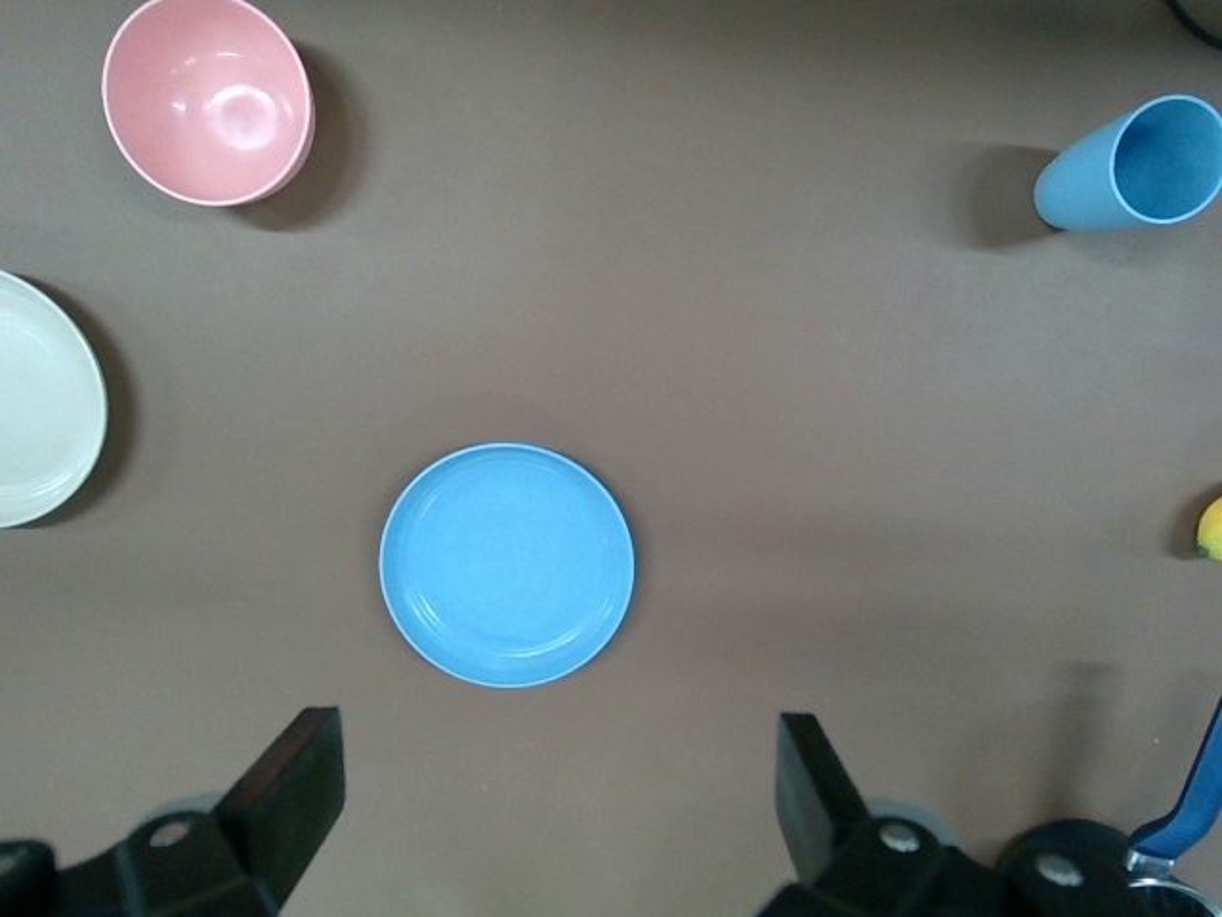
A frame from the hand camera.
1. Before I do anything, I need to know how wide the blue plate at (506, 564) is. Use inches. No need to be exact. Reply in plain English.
I'd put it at 8 inches.
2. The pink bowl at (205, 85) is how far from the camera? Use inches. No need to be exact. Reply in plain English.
Depth: 20 inches.
